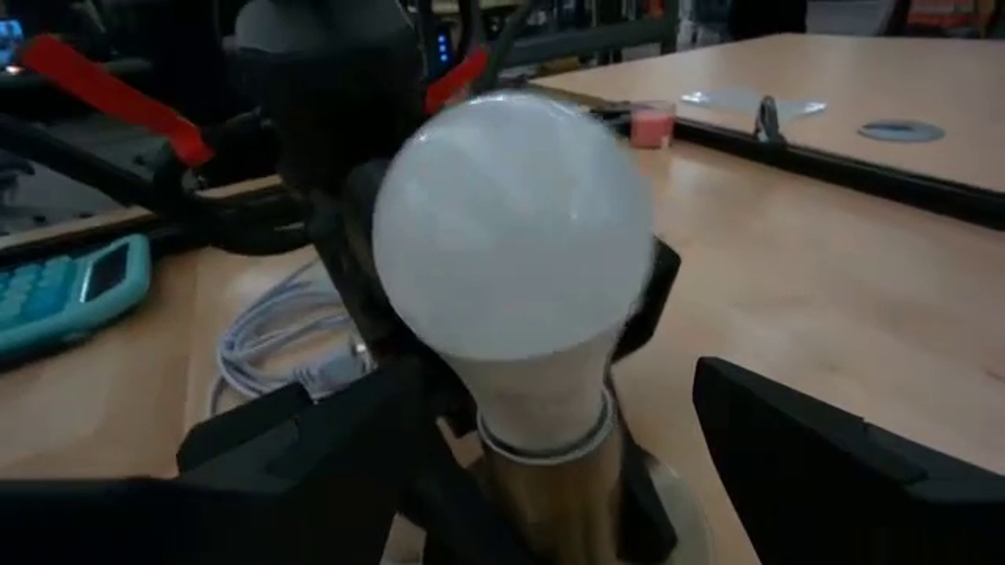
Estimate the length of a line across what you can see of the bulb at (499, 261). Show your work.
Actual size ≈ 5.0 cm
Opposite edges: (374, 218), (632, 308)
Size in pixels = √((632 − 374)² + (308 − 218)²) = 273 px
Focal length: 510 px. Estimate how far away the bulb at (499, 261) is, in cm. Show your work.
Distance from the camera = focal length × actual size ÷ size in pixels = 510 × 5.0 ÷ 273 = 9.3 cm
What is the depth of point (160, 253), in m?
0.441
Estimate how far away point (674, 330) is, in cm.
29.0
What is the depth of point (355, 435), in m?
0.075
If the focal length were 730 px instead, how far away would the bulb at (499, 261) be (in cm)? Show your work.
Distance from the camera = focal length × actual size ÷ size in pixels = 730 × 5.0 ÷ 273 = 13.4 cm
